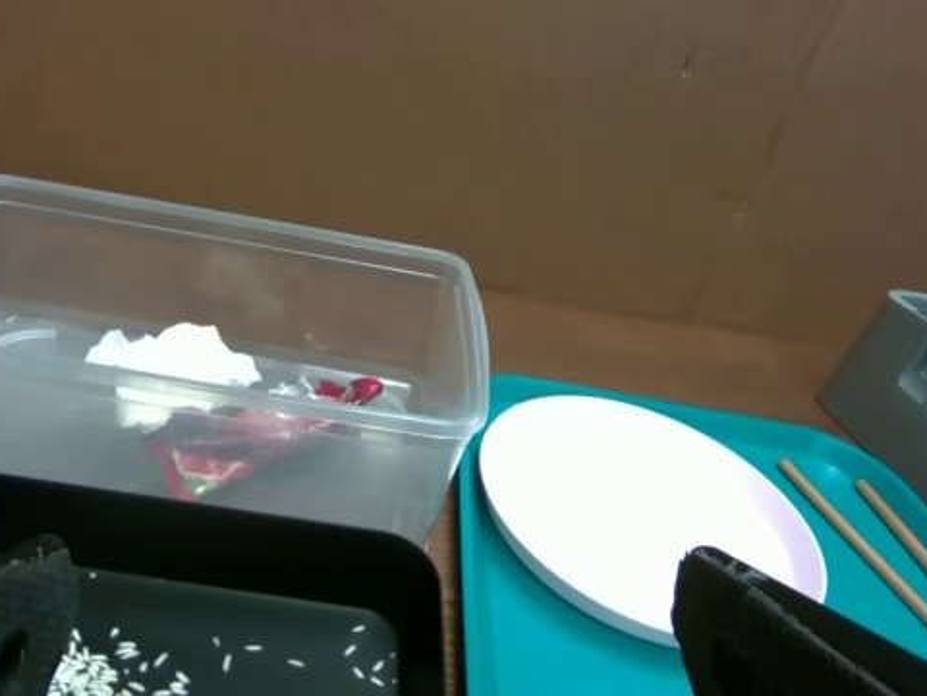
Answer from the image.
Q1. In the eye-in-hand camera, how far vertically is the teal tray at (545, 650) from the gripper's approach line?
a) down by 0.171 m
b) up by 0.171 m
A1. a

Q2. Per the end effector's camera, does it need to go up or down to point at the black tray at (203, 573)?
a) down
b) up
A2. a

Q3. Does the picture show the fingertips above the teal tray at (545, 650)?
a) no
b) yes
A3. b

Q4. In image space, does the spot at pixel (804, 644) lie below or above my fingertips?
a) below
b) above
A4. a

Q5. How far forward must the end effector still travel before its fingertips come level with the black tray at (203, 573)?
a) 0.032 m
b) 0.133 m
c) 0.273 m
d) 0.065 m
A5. b

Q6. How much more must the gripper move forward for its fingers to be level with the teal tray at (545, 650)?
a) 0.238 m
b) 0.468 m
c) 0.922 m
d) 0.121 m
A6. d

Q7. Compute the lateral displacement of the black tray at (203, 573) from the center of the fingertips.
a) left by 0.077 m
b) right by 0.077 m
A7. a

